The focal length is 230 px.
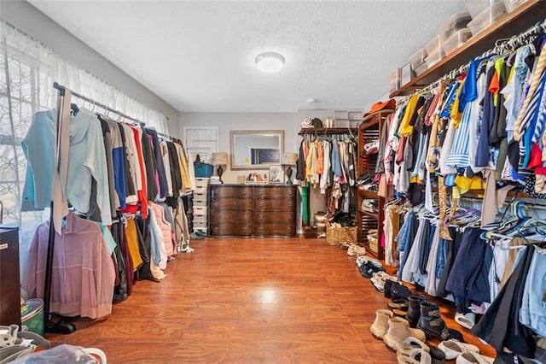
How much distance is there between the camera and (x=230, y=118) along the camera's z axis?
14.3 feet

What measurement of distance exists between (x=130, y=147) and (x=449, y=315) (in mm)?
2844

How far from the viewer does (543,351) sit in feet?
3.50

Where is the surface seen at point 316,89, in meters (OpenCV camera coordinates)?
(0.60, -1.29, 3.21)

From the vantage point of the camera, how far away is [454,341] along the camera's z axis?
1.37m

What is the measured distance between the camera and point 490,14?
137 centimetres

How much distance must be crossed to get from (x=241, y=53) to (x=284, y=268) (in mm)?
2285

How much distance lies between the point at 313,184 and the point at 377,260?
4.89 feet

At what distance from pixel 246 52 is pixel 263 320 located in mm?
2321

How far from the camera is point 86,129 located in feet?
5.20

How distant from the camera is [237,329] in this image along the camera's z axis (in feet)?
5.18

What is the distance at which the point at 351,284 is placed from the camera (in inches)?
87.7

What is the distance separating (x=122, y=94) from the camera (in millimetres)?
2580

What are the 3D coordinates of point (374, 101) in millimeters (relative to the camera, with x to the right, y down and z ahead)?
(1633, -1302, 3725)

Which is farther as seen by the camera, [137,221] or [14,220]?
[137,221]

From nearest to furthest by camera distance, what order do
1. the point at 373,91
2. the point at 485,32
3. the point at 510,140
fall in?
the point at 510,140 < the point at 485,32 < the point at 373,91

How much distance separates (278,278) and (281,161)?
7.71ft

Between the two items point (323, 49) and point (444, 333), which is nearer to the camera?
point (444, 333)

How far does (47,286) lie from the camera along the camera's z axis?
1.53m

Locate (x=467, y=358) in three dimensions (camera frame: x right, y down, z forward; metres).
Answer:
(1.04, 0.94, 1.24)

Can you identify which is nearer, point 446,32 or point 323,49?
point 446,32

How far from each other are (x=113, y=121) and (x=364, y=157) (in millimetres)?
2935

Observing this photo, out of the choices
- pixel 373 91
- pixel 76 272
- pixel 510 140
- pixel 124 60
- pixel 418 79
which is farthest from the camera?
pixel 373 91
